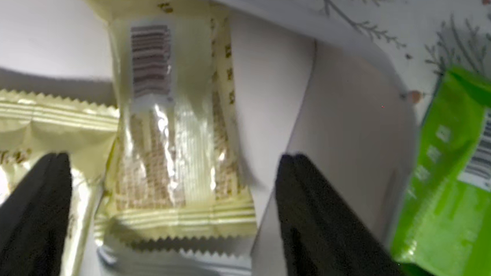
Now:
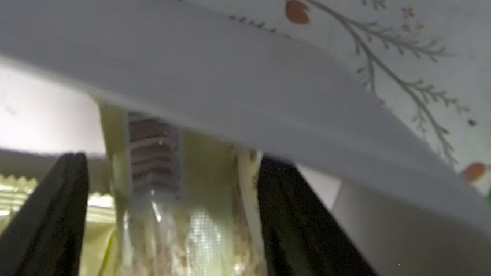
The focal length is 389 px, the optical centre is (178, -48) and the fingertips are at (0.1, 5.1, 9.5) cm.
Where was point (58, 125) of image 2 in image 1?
[72, 52]
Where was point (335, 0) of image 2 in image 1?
out of view
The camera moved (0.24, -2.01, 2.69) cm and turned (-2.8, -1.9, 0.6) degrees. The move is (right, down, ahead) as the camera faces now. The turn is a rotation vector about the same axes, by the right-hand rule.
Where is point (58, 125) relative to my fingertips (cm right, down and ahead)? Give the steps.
Match in image 1: (72, 52)
Lens distortion: small
Without the rotation = (72, 52) rotated by (2.8, 1.9, -0.6) degrees = (88, 32)
Shift in y = 32 - 125 = -93 px
Pixels from centre = 32 - (-48) = 80 px
Depth = (focal length * move down - pixels from centre * move ahead) / shift = (389 * (-2.01) - 80 * 2.69) / (-93) = (-781.89 - 215.2) / (-93) = -997.09 / (-93) = 10.7 cm
Right of the camera ≈ -3.3 cm
Down from the camera ≈ 4.4 cm
Offset = (right, down, depth) - fingertips = (-3.3, 4.4, 10.7) - (0.1, 5.1, 9.5) = (-3.4, -0.7, 1.2) cm
Between the fingers? maybe
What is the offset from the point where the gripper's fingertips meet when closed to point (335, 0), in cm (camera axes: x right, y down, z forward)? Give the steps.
Match in image 1: out of view, so can't triangulate
Depth ≈ 11.5 cm
Right of the camera = (x - centre x) * depth / focal length = (335 - 178) * 11.5 / 389 = 4.6 cm
Down from the camera = (y - centre y) * depth / focal length = (0 - (-48)) * 11.5 / 389 = 1.4 cm
Offset = (right, down, depth) - fingertips = (4.6, 1.4, 11.5) - (0.1, 5.1, 9.5) = (4.5, -3.7, 2.0) cm
Between the fingers? no
